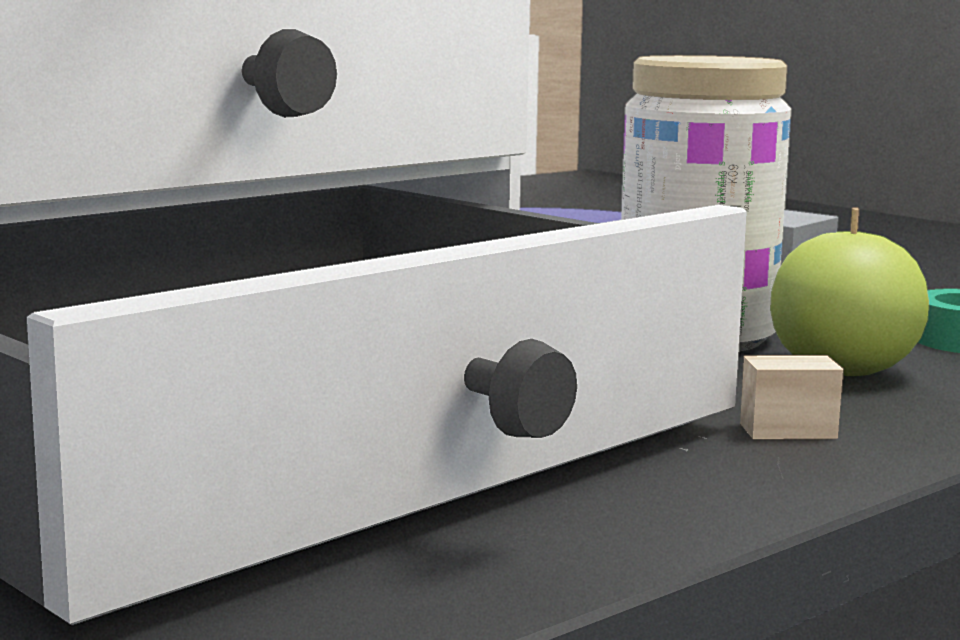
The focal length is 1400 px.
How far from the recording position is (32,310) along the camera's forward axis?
510 mm

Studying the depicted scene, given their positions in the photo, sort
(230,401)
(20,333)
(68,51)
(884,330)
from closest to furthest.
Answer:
1. (230,401)
2. (68,51)
3. (20,333)
4. (884,330)

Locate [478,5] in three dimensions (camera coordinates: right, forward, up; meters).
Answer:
(-0.001, 0.518, 0.117)

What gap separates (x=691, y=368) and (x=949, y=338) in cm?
19.3

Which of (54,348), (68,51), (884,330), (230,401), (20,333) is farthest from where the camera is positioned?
(884,330)

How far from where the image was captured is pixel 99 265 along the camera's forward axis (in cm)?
52.6

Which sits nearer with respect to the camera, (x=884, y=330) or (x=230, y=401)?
(x=230, y=401)

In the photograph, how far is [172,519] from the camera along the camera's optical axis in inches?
13.16

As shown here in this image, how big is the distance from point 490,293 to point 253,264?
0.667ft

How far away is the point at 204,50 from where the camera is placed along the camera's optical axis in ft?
1.441

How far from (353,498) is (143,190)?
0.417 ft

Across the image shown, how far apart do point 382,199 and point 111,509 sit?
0.299 meters

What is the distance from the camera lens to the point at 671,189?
58.2 centimetres

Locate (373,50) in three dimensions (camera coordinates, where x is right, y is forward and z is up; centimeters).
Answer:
(-3.7, 48.7, 9.4)

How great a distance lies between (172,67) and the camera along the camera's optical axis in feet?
1.418

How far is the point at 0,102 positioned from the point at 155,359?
0.118m

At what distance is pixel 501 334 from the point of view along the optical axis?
404 mm

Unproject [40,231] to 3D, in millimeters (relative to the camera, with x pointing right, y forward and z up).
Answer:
(-160, 507, 32)

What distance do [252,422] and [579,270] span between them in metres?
0.123

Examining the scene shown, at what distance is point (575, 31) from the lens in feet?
9.354

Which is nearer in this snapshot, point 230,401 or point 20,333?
point 230,401

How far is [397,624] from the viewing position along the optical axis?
34.1 cm
